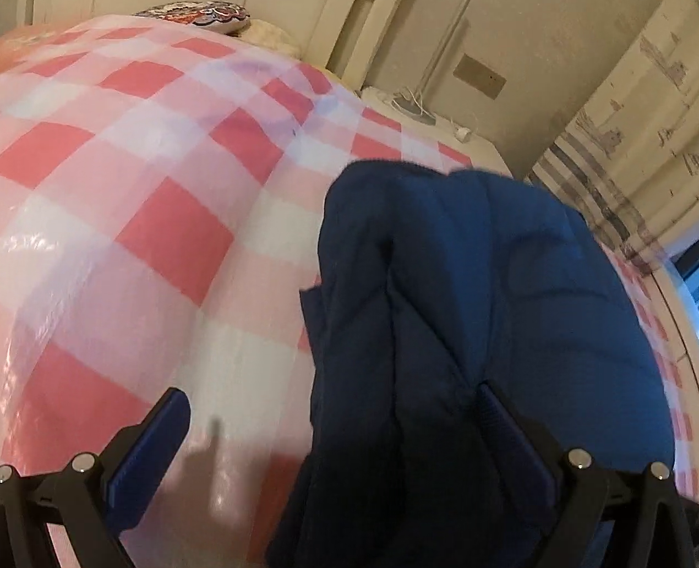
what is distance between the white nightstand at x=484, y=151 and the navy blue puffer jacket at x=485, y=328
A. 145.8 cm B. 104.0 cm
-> B
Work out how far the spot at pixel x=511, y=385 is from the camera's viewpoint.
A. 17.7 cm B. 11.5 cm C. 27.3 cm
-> B
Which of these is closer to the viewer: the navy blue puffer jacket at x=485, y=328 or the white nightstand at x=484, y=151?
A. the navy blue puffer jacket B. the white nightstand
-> A
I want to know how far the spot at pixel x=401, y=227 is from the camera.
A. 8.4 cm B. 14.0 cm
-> B
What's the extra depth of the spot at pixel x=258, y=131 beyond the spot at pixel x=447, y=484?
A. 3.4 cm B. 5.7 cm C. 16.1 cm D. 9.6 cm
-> C
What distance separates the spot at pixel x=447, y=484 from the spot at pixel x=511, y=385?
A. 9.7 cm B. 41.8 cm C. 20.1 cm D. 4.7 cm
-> D
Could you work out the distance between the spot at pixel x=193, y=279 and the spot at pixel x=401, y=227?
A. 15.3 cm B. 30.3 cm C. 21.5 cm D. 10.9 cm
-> D
